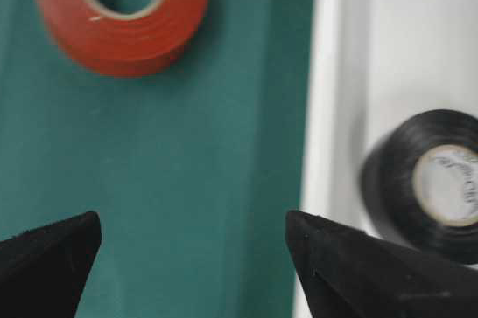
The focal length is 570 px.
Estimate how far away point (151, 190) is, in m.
0.252
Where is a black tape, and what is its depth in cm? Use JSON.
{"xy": [401, 220], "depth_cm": 24.6}
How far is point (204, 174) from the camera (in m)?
0.257
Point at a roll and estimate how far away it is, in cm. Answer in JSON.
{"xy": [137, 44], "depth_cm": 24.3}
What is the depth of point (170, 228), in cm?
25.0
